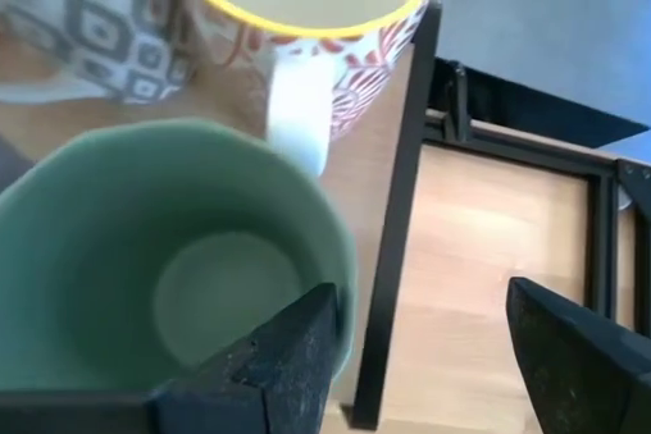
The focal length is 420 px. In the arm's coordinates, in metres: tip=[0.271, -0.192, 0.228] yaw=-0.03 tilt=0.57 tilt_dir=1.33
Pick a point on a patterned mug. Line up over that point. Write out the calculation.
Patterned mug: pixel (303, 53)
Where the gripper would land: (390, 307)
Offset right in the picture ≈ -0.034 m
Offset up in the picture ≈ 0.067 m
Picture right, in the arm's axes = (cos(yaw), sin(yaw)) = (cos(-0.03), sin(-0.03)) = (1.000, -0.030)
Picture up, in the arm's axes = (-sin(yaw), cos(yaw)) = (0.030, 1.000)
Move = offset right * picture right + offset up * picture up = -0.034 * (1.000, -0.030) + 0.067 * (0.030, 1.000) = (-0.032, 0.068) m
Goal = tip + move = (0.271, -0.192) + (-0.032, 0.068) = (0.239, -0.124) m
Length of the move = sqrt((-0.032)^2 + 0.068^2) = 0.075 m
Lined up already (within 0.02 m)? 0.075 >= 0.02, so no
